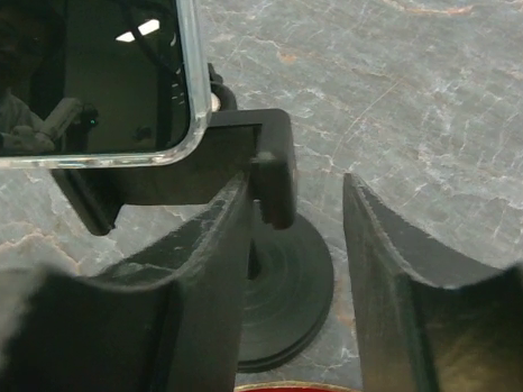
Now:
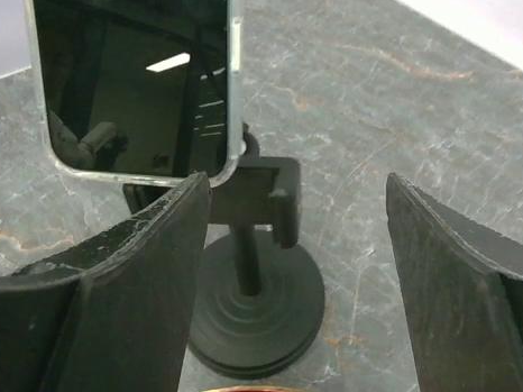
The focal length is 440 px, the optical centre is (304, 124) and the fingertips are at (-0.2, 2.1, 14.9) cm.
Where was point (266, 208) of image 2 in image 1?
[250, 176]
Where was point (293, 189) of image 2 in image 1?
[284, 151]
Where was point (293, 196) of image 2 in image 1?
[284, 159]
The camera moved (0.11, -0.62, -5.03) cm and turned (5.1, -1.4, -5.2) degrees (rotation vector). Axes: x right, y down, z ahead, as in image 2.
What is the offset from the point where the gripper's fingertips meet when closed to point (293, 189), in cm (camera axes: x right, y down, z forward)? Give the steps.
Match in image 1: (284, 151)
Lens distortion: small
Corrected for the turn = (284, 151) rotated by (-5.1, 1.4, 5.2) degrees = (290, 189)
Shift in x = 290 - 293 = -3 px, too small to triangulate
Depth by eye ~ 18.6 cm
Right of the camera = (x - centre x) * depth / focal length = (293 - 304) * 18.6 / 440 = -0.5 cm
Down from the camera = (y - centre y) * depth / focal length = (189 - 124) * 18.6 / 440 = 2.7 cm
Offset = (right, down, depth) - fingertips = (-0.5, 2.7, 18.6) - (-0.2, 2.1, 14.9) = (-0.3, 0.6, 3.7) cm
Between the fingers? no
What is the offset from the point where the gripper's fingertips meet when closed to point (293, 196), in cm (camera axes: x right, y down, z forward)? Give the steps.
Match in image 1: (284, 159)
Lens distortion: small
Corrected for the turn = (284, 159) rotated by (-5.1, 1.4, 5.2) degrees = (290, 197)
Shift in x = 290 - 293 = -3 px, too small to triangulate
Depth by eye ~ 18.5 cm
Right of the camera = (x - centre x) * depth / focal length = (293 - 304) * 18.5 / 440 = -0.5 cm
Down from the camera = (y - centre y) * depth / focal length = (196 - 124) * 18.5 / 440 = 3.0 cm
Offset = (right, down, depth) - fingertips = (-0.5, 3.0, 18.5) - (-0.2, 2.1, 14.9) = (-0.3, 0.9, 3.6) cm
Between the fingers? no
